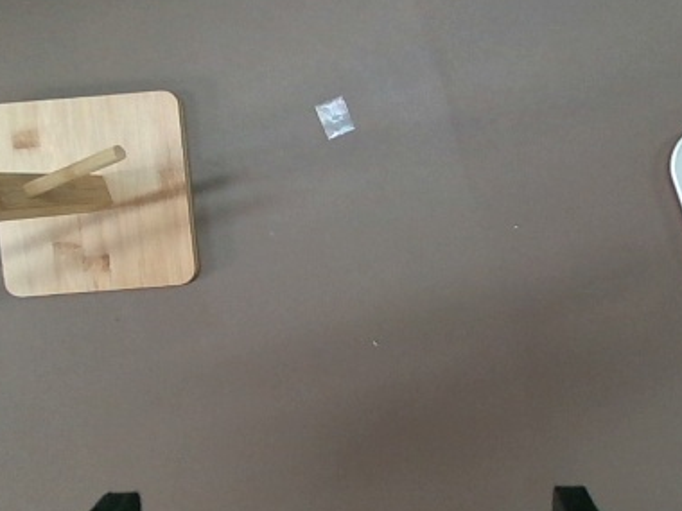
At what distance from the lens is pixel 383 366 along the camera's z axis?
1.928 feet

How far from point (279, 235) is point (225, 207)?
0.166 ft

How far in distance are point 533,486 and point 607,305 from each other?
16.8 centimetres

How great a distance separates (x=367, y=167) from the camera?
573 millimetres

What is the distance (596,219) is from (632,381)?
0.141 metres

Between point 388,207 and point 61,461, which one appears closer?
point 388,207

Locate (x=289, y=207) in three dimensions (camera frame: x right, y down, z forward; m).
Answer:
(-0.041, -0.040, 0.581)

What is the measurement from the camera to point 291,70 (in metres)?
0.570

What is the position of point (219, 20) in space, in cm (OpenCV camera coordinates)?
(-9.8, -19.2, 57.1)

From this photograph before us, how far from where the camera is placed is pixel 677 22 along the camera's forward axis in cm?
54.1

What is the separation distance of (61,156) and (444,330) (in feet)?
1.137

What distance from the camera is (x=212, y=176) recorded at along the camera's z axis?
22.99 inches

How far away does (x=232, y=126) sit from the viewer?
579 millimetres

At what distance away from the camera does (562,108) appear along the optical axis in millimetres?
555

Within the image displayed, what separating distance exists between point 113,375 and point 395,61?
354 mm

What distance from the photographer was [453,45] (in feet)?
1.830

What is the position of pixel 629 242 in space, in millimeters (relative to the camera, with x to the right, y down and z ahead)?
(240, -10, 562)

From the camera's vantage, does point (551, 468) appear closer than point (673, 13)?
No

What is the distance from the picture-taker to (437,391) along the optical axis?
0.586 meters

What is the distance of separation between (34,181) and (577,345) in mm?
427
